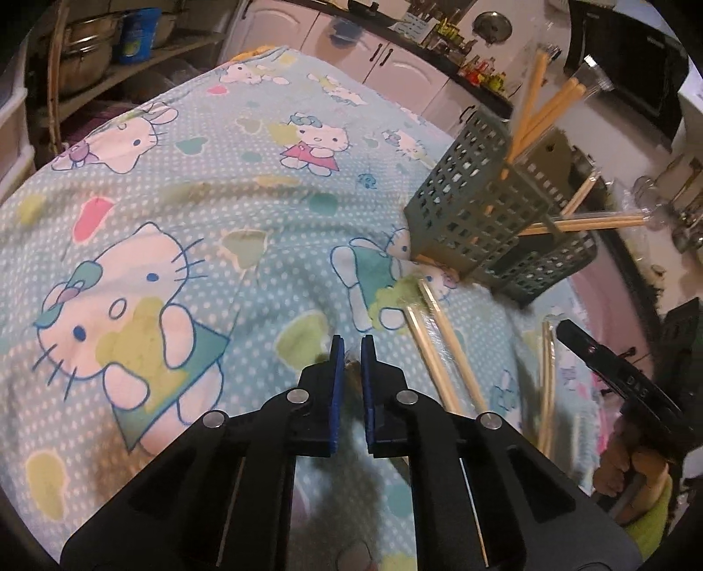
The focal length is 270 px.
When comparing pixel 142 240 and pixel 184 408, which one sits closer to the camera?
pixel 184 408

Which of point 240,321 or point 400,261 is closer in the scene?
point 240,321

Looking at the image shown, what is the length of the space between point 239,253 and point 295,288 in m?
0.037

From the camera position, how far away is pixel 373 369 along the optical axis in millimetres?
97

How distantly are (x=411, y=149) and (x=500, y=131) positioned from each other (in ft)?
0.733

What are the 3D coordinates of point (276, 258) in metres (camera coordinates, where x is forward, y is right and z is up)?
(0.147, -0.042, 0.012)

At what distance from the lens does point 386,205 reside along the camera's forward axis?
0.759 ft

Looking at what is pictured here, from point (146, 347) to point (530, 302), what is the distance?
34.8cm

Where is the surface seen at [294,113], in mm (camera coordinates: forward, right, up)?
(257, -63, 186)

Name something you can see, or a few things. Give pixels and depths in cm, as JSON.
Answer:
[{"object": "chopstick", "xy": [352, 373], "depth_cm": 13.4}]

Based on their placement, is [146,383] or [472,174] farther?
[472,174]

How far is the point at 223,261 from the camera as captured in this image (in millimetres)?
131

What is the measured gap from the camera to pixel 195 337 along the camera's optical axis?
0.338 feet

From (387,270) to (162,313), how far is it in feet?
0.461

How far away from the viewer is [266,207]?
0.533ft

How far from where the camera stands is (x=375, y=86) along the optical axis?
1.253 metres

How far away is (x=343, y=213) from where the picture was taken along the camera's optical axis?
195 mm

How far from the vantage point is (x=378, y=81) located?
1219 mm
